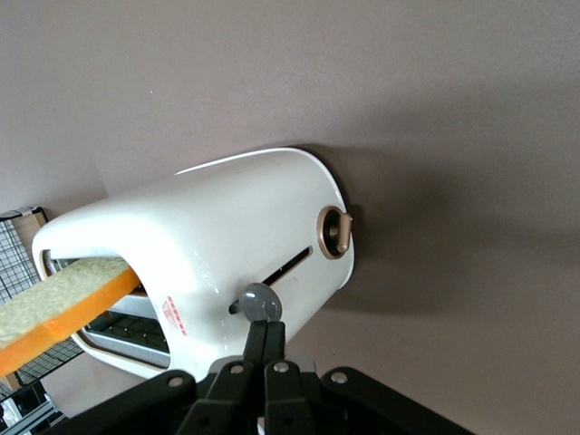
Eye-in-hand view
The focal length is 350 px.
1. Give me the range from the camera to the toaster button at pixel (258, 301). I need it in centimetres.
16.9 cm.
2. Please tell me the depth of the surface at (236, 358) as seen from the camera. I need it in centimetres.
12.4 cm.
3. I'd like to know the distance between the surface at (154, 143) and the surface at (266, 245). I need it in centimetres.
26.7 cm.
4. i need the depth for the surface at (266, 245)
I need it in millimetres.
204 mm.
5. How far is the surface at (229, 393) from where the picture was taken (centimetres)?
9.9 cm.
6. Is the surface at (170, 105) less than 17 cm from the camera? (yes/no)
No.
